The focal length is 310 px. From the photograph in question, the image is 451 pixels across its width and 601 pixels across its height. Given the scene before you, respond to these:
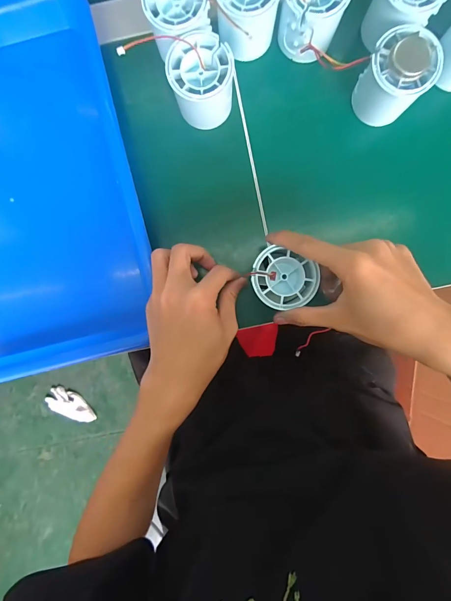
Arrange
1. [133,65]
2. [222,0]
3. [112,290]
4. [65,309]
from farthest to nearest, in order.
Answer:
1. [112,290]
2. [65,309]
3. [133,65]
4. [222,0]

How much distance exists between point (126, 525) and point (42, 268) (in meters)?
0.332

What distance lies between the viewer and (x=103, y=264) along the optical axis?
49.5cm

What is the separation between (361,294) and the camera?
0.221 meters

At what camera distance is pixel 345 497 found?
240 mm

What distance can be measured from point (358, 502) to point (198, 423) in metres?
0.199

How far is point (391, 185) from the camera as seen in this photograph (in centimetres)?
34.3

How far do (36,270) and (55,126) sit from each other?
18.6cm

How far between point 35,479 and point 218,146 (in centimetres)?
122.8

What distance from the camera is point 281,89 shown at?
0.336 metres

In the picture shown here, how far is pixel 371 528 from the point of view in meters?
0.214

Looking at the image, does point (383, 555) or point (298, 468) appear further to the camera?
point (298, 468)

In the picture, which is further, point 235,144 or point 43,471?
point 43,471

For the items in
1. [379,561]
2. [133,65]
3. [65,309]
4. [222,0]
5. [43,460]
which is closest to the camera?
[379,561]

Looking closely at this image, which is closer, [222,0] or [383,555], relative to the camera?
[383,555]

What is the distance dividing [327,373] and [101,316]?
343 mm

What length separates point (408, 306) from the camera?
0.216 metres

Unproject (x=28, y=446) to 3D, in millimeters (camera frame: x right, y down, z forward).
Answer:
(-660, 487, 1053)

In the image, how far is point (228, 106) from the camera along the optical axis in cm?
30.0

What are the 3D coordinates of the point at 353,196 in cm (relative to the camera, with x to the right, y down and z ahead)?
(14.5, -11.8, 35.6)

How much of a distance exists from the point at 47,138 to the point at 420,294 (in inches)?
17.75

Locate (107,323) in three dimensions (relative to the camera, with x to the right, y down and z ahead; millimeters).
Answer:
(-187, 37, 499)

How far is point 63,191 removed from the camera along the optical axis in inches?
17.21
